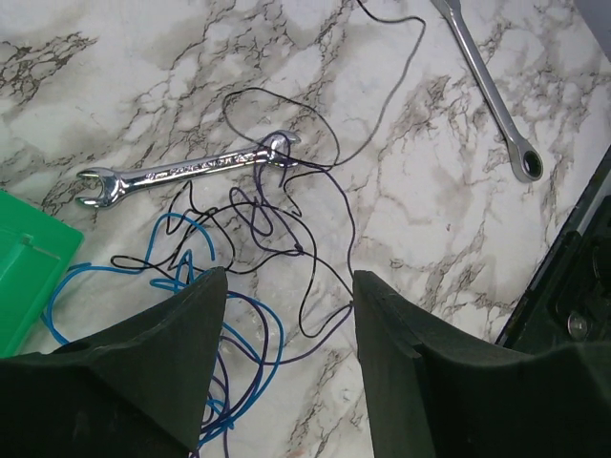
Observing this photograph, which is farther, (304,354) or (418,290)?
(418,290)

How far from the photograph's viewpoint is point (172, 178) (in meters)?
0.236

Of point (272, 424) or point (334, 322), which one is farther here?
point (334, 322)

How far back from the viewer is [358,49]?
0.323 m

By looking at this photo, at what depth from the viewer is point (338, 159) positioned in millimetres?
296

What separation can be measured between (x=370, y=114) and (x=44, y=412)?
308mm

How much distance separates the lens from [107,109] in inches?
9.03

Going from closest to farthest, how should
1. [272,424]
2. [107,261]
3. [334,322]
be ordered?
[107,261] < [272,424] < [334,322]

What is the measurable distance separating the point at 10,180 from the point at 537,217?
44.6cm

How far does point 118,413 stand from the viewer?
0.062 metres

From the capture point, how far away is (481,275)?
0.342 metres

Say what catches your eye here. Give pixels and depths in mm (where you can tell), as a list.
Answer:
- small silver wrench (180,171): 239 mm
- cables (258,238)

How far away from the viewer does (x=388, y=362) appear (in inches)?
3.67

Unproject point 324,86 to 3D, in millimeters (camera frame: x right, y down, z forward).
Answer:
(13, -119, 301)

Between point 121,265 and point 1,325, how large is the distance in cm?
6.6

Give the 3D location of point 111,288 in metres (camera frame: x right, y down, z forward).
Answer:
(-0.114, 0.032, 0.215)

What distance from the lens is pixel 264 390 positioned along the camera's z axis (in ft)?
0.795
